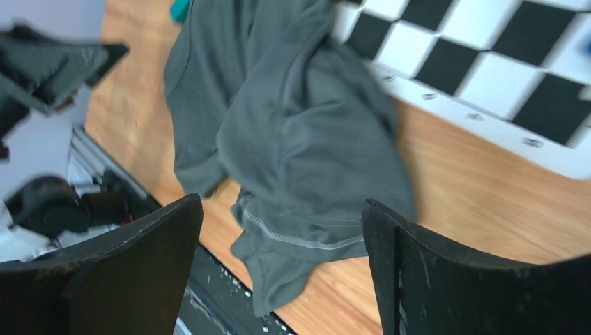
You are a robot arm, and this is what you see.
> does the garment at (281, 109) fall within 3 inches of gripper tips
no
